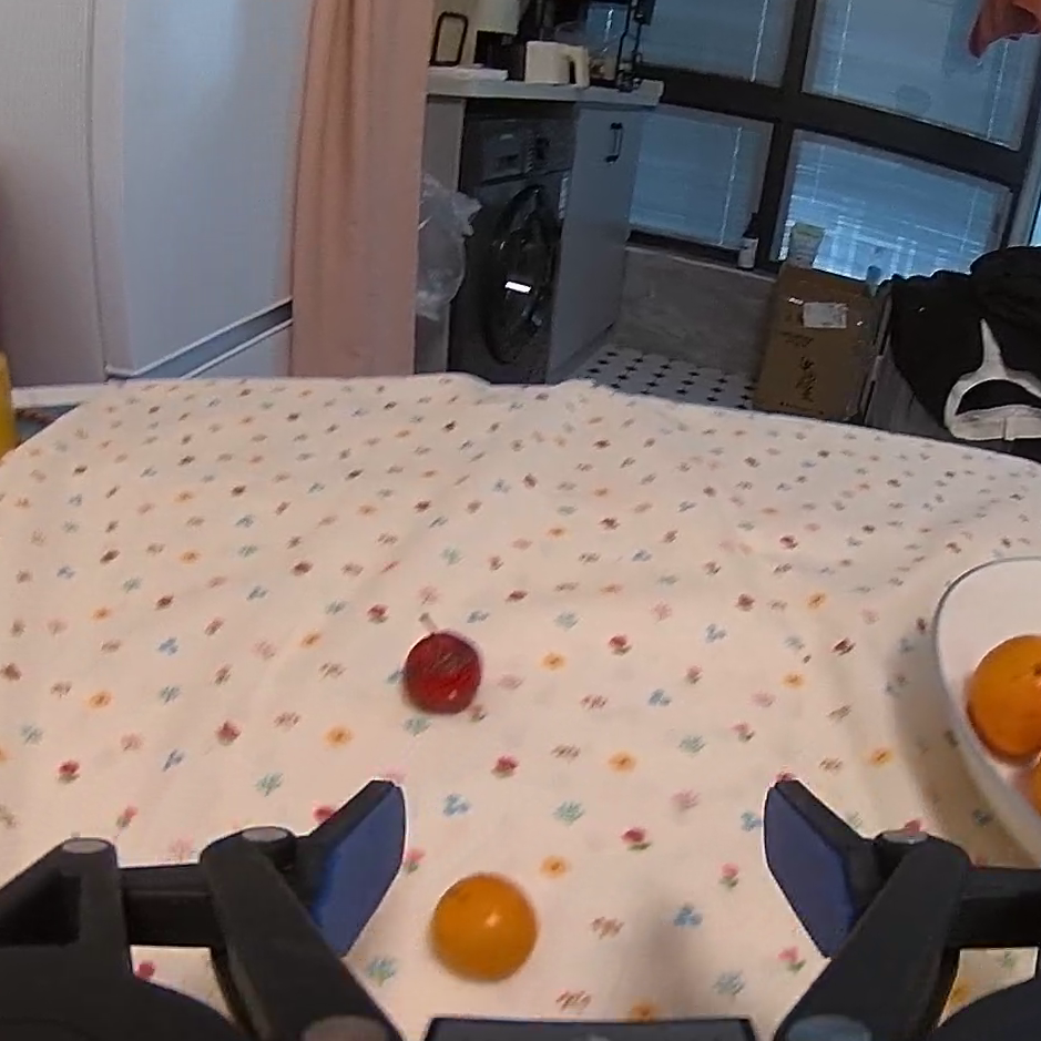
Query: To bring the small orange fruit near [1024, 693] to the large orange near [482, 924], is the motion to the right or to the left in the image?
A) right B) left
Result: B
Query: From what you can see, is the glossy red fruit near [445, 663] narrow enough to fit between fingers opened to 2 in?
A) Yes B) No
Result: A
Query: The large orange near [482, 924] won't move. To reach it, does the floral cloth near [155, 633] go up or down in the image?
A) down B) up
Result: A
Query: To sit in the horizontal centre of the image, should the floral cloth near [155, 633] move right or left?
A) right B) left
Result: A
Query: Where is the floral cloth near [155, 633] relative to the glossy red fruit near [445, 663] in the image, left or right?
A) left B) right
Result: A
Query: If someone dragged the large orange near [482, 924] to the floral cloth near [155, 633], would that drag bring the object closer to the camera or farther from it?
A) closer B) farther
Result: B
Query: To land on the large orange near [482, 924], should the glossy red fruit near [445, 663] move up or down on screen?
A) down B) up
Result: A
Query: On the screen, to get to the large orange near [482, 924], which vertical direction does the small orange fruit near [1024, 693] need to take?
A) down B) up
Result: A
